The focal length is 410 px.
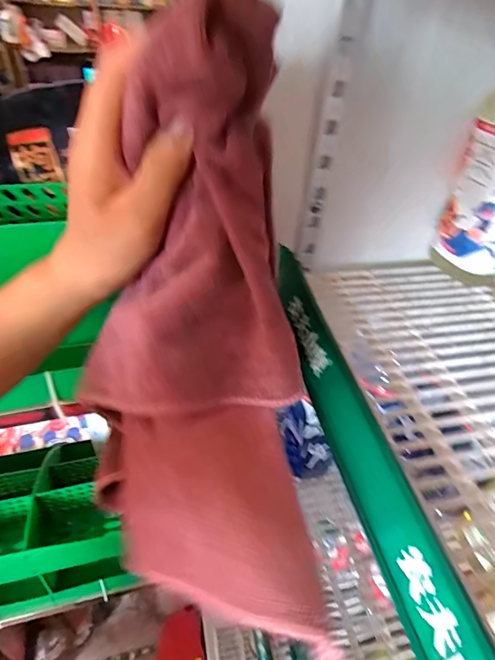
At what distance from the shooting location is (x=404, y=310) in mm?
326

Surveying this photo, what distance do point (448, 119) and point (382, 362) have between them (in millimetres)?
197

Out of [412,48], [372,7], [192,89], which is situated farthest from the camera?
[412,48]

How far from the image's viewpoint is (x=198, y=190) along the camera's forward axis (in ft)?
0.658

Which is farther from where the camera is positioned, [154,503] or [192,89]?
[154,503]

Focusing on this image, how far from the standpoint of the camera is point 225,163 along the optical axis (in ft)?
0.621

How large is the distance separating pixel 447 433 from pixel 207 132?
8.17 inches

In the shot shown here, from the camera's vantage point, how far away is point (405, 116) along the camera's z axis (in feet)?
0.999

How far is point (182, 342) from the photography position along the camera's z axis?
21.7 cm

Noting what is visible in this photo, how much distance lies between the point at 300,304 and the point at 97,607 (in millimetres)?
1421

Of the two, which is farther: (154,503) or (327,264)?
(327,264)

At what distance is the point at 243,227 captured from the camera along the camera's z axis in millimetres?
202

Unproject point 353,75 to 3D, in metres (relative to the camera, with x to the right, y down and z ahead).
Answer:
(0.071, -0.172, 0.272)

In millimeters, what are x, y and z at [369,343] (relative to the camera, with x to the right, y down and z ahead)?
(87, 9, 294)

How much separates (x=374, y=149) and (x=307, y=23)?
0.103 meters

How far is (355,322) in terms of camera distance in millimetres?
312

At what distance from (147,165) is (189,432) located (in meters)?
0.136

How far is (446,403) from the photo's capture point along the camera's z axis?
0.258 m

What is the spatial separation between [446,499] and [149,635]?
1.398m

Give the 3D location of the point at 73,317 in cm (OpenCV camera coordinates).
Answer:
(-11.1, -0.8, 26.3)

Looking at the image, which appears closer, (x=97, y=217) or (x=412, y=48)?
(x=97, y=217)

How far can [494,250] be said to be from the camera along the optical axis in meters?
0.330

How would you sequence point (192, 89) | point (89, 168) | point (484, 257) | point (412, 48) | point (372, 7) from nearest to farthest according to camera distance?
1. point (192, 89)
2. point (89, 168)
3. point (372, 7)
4. point (412, 48)
5. point (484, 257)
